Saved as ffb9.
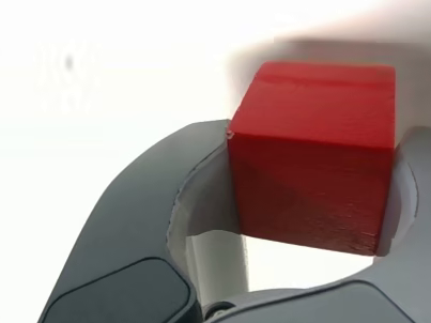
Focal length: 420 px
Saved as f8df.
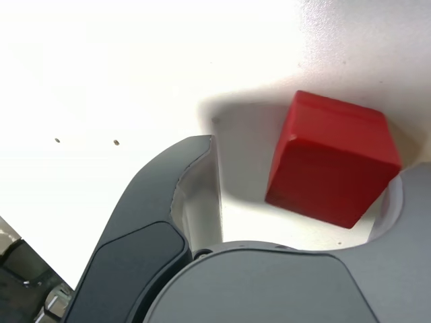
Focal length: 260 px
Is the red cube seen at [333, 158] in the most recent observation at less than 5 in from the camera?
Yes
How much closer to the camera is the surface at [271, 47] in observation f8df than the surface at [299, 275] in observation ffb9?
4.6 in
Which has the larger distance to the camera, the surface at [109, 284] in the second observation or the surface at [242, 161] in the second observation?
The surface at [242, 161] in the second observation
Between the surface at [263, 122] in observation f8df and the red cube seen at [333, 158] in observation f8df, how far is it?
2.1 in
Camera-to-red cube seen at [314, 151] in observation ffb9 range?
3.8 in
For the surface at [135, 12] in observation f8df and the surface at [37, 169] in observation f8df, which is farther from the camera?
The surface at [37, 169] in observation f8df
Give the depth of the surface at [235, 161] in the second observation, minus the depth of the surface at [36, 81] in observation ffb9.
-1.7 in
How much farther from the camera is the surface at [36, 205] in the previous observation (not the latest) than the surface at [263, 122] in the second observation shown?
5.6 in
